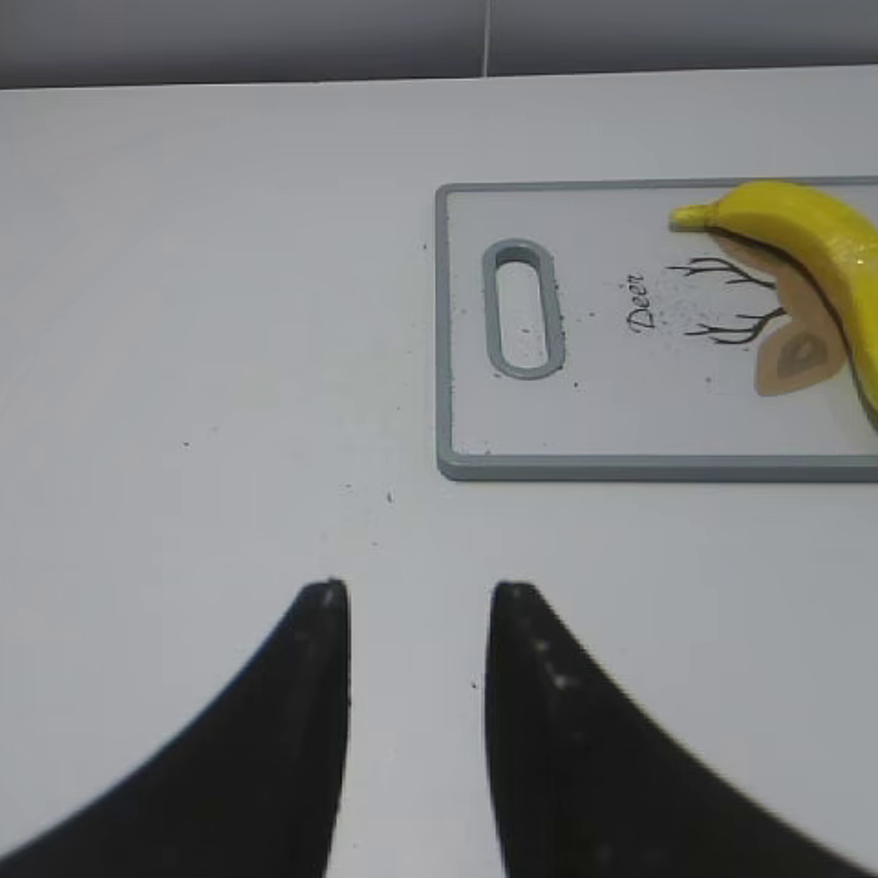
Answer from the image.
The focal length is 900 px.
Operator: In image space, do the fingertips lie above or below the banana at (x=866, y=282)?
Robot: below
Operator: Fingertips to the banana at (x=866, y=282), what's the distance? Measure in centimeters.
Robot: 41.4 cm
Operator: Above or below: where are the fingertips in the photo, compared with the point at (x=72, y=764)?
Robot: above
